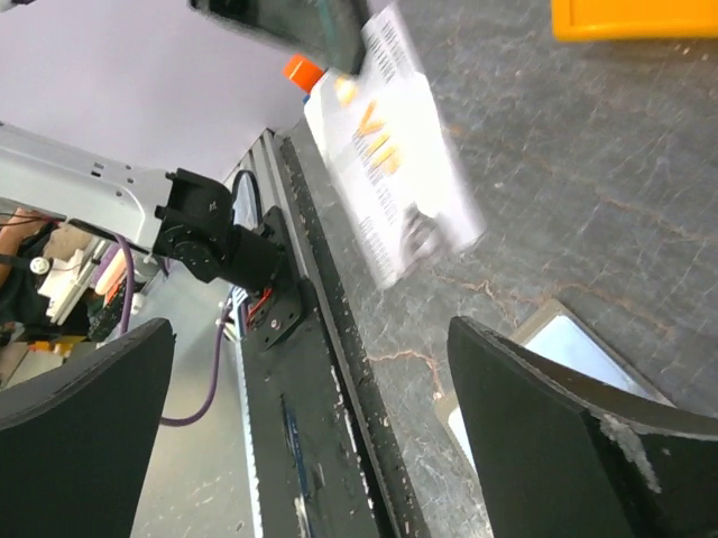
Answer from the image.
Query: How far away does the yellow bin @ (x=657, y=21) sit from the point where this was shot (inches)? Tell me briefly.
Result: I'd estimate 11 in.
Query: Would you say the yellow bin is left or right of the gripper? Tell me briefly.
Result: I'm going with right.
